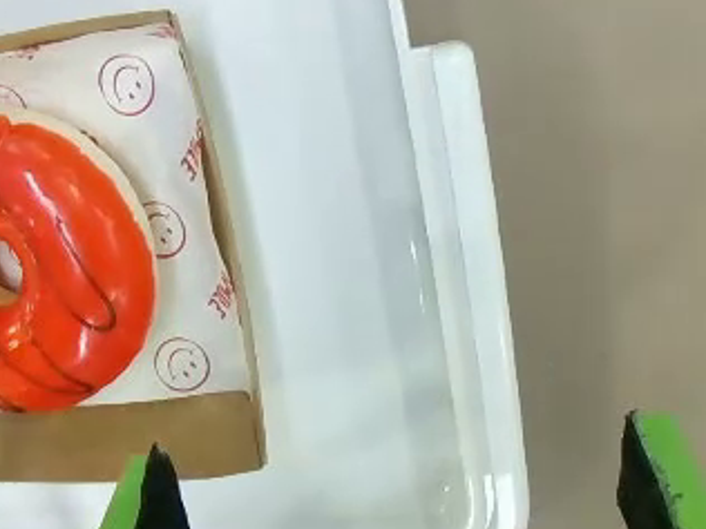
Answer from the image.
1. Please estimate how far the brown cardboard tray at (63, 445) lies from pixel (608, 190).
Approximately 0.187 metres.
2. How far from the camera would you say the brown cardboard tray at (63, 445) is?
Approximately 0.244 metres.
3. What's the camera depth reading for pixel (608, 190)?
Approximately 0.233 metres.
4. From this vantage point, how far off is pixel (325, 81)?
Approximately 0.217 metres.
